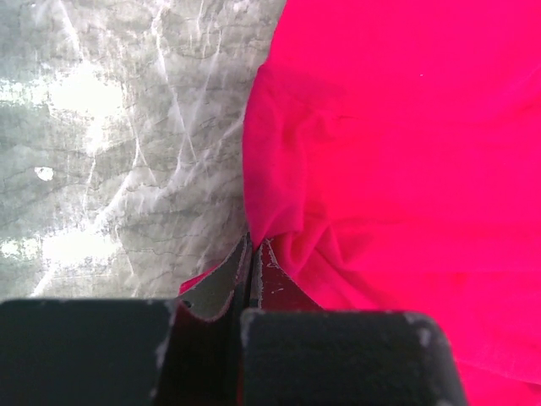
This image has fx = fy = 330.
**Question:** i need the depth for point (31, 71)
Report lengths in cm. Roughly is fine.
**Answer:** The depth is 14 cm.

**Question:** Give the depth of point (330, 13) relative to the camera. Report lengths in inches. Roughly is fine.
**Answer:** 6 in, roughly.

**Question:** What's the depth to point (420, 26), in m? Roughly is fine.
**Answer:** 0.18 m.

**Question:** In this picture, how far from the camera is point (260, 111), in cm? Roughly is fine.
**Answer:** The camera is 17 cm from point (260, 111).

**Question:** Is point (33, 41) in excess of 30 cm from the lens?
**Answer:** no

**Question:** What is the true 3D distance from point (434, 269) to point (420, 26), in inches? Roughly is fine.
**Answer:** It comes to 6 in.

